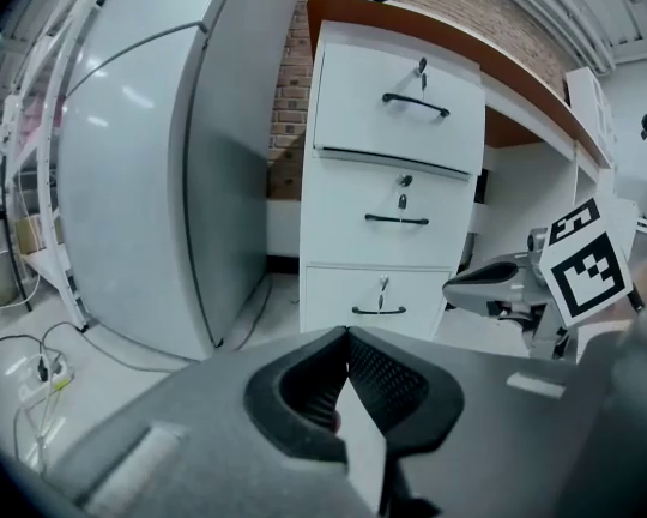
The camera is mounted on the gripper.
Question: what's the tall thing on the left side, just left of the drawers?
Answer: a fridge

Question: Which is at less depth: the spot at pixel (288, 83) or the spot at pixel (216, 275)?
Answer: The spot at pixel (216, 275)

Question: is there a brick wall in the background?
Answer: yes, there's a brick wall in the background.

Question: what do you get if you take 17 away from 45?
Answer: 45 minus 17 is 28.

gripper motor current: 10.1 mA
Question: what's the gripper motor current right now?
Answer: the gripper motor current is 10.1 mA.

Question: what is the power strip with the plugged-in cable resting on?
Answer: it's resting on the floor.

